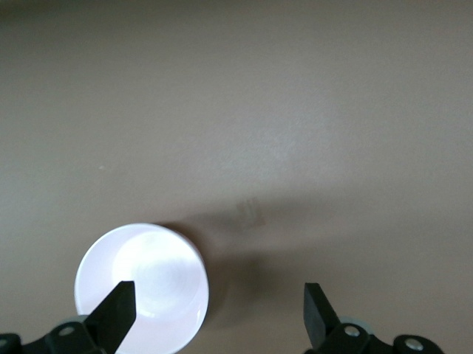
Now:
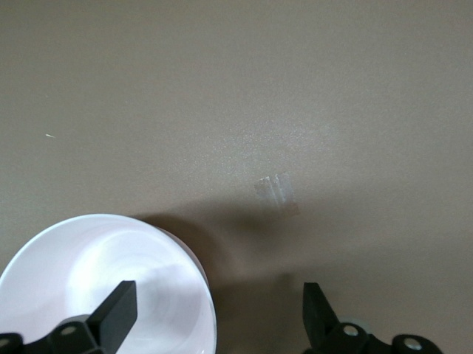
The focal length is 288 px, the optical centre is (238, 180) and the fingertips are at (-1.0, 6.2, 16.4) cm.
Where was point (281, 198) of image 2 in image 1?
[253, 215]
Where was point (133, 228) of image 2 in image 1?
[156, 230]
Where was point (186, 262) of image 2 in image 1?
[191, 251]
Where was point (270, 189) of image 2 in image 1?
[246, 208]
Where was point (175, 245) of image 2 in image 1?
[183, 241]
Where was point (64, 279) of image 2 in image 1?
[112, 267]
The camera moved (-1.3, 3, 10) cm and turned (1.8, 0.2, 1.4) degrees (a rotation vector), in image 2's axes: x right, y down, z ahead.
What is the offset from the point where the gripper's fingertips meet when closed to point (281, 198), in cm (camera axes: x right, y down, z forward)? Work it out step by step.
Same point in image 1: (253, 215)
Lens distortion: small
Without the rotation = (253, 215) rotated by (-1.8, -0.2, -1.4) degrees = (253, 224)
Shift in x = 253 - 281 = -28 px
Pixels from centre = 253 - 238 = 15 px
Depth = (focal length * move right - pixels from centre * move ahead) / shift = (288 * (-1.3) - 15 * 10) / (-28) = (-374.4 - 150) / (-28) = -524.4 / (-28) = 18.7 cm
Right of the camera = (x - centre x) * depth / focal length = (281 - 238) * 18.7 / 288 = 2.8 cm
Down from the camera = (y - centre y) * depth / focal length = (198 - 180) * 18.7 / 288 = 1.2 cm
Offset = (right, down, depth) - fingertips = (2.8, 1.2, 18.7) - (-1.0, 6.2, 16.4) = (3.8, -5.0, 2.3) cm
Between the fingers? no
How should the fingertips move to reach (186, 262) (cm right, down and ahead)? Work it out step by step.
Same point in image 1: (191, 251)
Lens distortion: small
Without the rotation = (191, 251) rotated by (-1.8, -0.2, -1.4) degrees = (191, 262)
Shift in x = 191 - 186 = 5 px, too small to triangulate
Depth: about 18.4 cm
Right of the camera = (x - centre x) * depth / focal length = (186 - 238) * 18.4 / 288 = -3.3 cm
Down from the camera = (y - centre y) * depth / focal length = (262 - 180) * 18.4 / 288 = 5.2 cm
Offset = (right, down, depth) - fingertips = (-3.3, 5.2, 18.4) - (-1.0, 6.2, 16.4) = (-2.3, -1.0, 2.0) cm
Between the fingers? no
